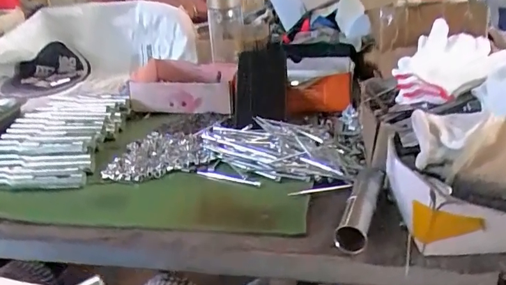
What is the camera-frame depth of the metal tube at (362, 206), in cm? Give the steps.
Opposite edges: (370, 167), (347, 253)
Actual size across the line of sight ≈ 9.0 cm
Size in the image = sqrt((370 - 347)^2 + (253 - 167)^2) = 89 px
Focal length ≈ 440 px
Depth = focal length * actual size / size in the image = 440 * 9.0 / 89 = 44.5 cm
